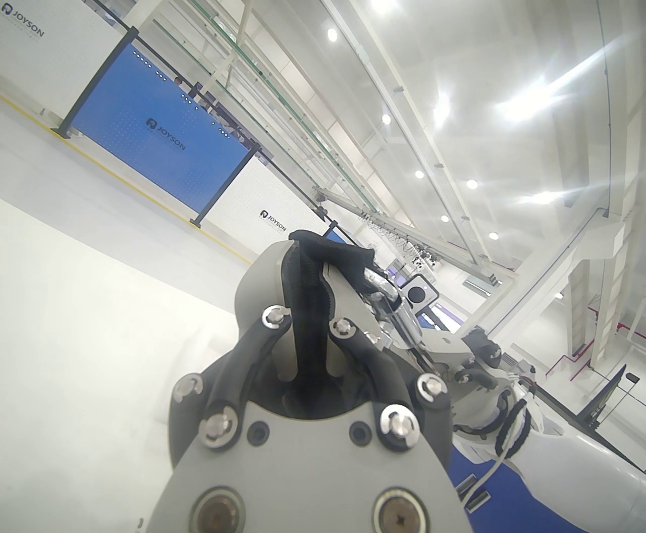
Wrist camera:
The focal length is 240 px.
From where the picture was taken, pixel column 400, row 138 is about 4.65m away.
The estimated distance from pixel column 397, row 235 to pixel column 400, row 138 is 2.36m.
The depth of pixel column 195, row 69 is 4.28m.
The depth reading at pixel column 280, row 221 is 3.16m.
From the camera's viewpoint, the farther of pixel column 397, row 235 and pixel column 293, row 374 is pixel column 397, row 235.
